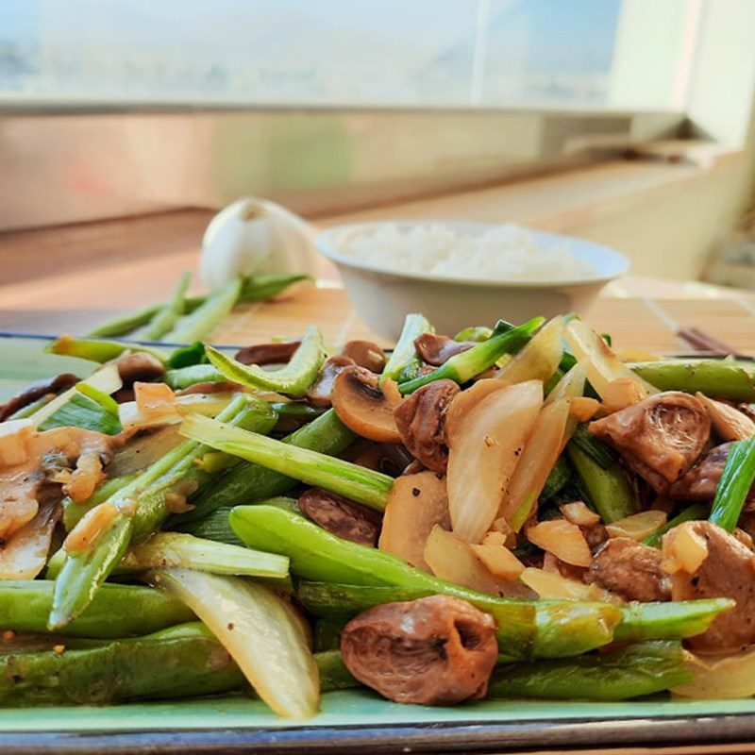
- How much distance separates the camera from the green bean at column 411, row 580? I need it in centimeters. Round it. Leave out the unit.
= 27
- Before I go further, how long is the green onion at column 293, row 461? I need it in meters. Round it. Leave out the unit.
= 0.05
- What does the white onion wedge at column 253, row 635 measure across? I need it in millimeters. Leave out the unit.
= 15
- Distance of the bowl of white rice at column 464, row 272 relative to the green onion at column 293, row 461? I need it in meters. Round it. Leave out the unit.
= 0.21
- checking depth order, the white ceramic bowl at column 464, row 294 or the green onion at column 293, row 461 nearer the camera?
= green onion
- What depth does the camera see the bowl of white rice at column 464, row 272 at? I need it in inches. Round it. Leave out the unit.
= 19
